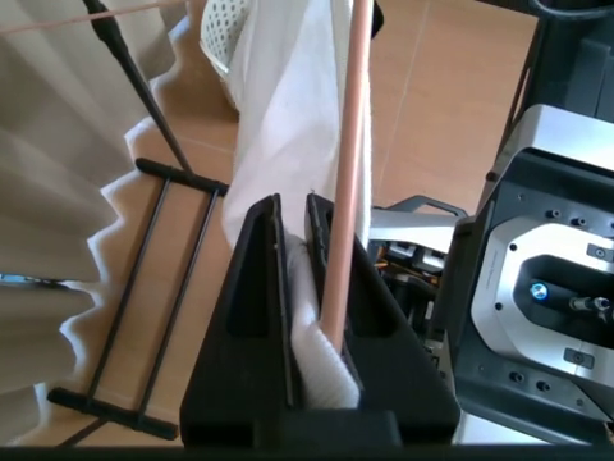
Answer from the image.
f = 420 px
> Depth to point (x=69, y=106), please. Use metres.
0.896
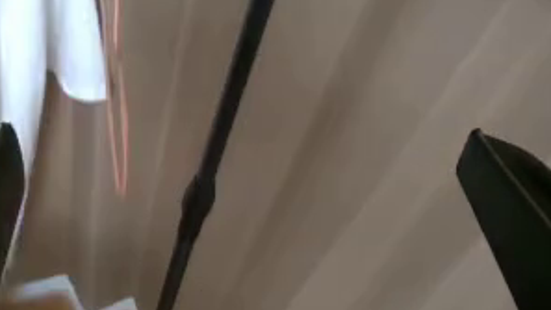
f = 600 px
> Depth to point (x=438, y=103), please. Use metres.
0.769
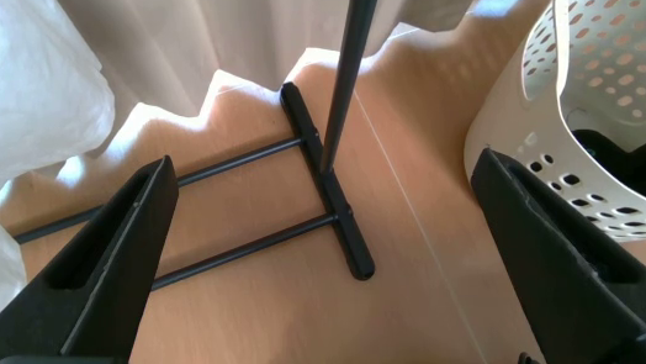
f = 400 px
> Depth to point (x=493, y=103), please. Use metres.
0.658
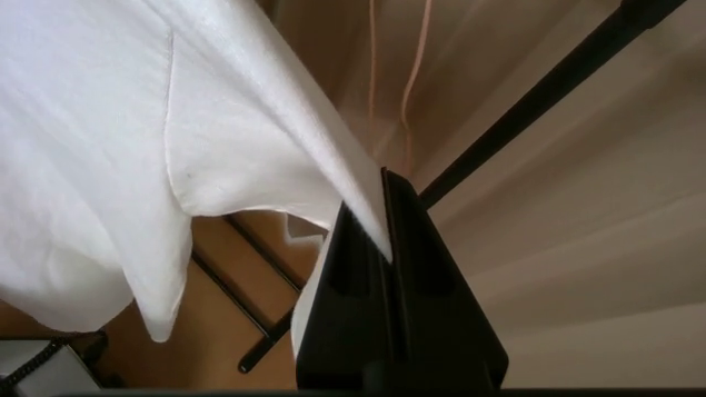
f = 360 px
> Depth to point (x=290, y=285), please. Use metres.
1.244
